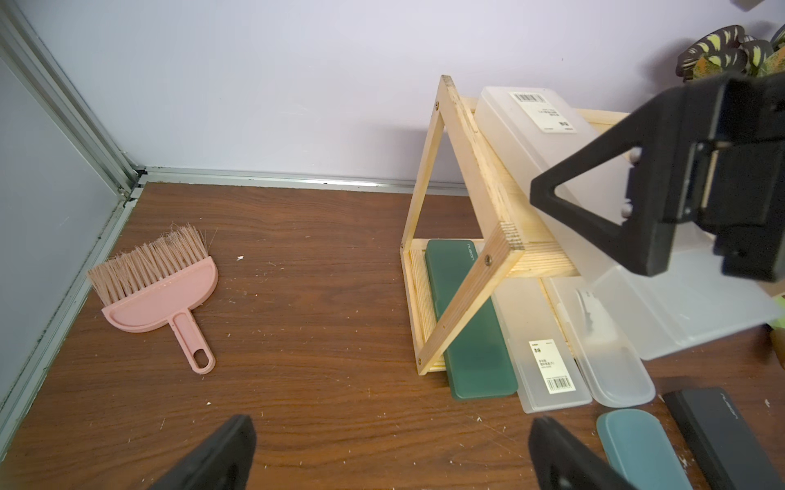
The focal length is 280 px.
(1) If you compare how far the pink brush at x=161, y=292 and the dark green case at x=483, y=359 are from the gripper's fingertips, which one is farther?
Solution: pink brush
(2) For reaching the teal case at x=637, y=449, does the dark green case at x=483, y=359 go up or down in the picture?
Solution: down
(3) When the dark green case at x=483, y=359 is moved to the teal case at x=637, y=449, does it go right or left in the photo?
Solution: right
